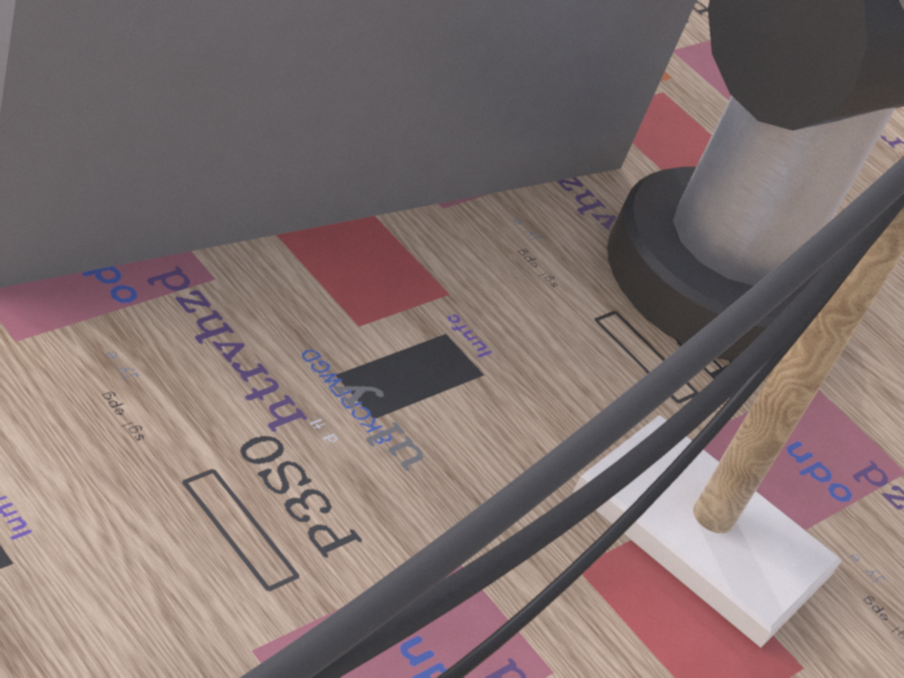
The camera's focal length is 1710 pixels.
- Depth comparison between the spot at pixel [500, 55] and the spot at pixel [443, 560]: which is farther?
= spot at pixel [500, 55]
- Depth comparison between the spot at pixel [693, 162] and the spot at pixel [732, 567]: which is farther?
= spot at pixel [693, 162]
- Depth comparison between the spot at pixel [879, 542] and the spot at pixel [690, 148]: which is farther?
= spot at pixel [690, 148]
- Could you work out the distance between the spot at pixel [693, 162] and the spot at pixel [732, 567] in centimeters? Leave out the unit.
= 33.5
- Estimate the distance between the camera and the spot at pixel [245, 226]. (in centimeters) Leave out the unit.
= 86.5
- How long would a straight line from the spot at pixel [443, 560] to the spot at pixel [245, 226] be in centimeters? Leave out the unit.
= 41.9
